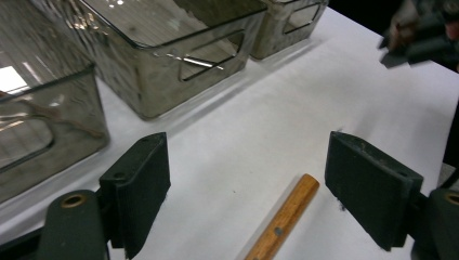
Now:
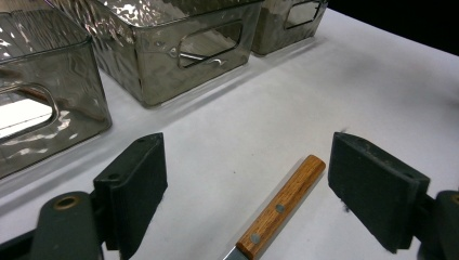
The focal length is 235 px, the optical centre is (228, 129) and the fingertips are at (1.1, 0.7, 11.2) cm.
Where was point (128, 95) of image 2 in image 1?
[124, 105]
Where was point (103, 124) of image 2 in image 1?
[101, 140]
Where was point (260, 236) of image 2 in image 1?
out of view
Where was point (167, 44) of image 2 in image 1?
[169, 61]
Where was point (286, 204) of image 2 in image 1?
[284, 226]
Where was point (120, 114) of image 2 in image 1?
[118, 127]
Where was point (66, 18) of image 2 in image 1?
[72, 44]
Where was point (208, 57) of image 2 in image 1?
[207, 69]
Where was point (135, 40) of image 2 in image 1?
[138, 59]
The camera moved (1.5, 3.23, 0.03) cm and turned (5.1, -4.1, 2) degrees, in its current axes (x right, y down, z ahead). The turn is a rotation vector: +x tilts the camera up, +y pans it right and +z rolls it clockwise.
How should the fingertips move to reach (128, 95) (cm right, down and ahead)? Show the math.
In image 1: (124, 105)
Lens distortion: small
Without the rotation = (124, 105) rotated by (-5.1, 4.1, -2) degrees = (144, 130)
Disparity in y = 130 - 95 = 35 px
Pixels from centre = 130 - 129 = 1 px
Depth = (focal length · move down - pixels from centre · move ahead) / disparity = (235 · 3.23 - 1 · 0.03) / 35 = (759.05 - 0.03) / 35 = 759.02 / 35 = 21.7 cm
Right of the camera = (x - centre x) · depth / focal length = (128 - 228) · 21.7 / 235 = -9.2 cm
Down from the camera = (y - centre y) · depth / focal length = (95 - 129) · 21.7 / 235 = -3.1 cm
From the fingertips = (right, down, depth) - fingertips = (-9.2, -3.1, 21.7) - (1.1, 0.7, 11.2) = (-10.3, -3.8, 10.5) cm
Between the fingers? no
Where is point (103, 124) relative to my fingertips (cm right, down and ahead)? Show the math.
In image 1: (101, 140)
Lens distortion: small
Without the rotation = (101, 140) rotated by (-5.1, 4.1, -2) degrees = (122, 164)
Disparity in y = 164 - 124 = 40 px
Pixels from centre = 164 - 129 = 35 px
Depth = (focal length · move down - pixels from centre · move ahead) / disparity = (235 · 3.23 - 35 · 0.03) / 40 = (759.05 - 1.05) / 40 = 758 / 40 = 18.9 cm
Right of the camera = (x - centre x) · depth / focal length = (103 - 228) · 18.9 / 235 = -10.1 cm
Down from the camera = (y - centre y) · depth / focal length = (124 - 129) · 18.9 / 235 = -0.4 cm
From the fingertips = (right, down, depth) - fingertips = (-10.1, -0.4, 18.9) - (1.1, 0.7, 11.2) = (-11.2, -1.1, 7.7) cm
Between the fingers? no
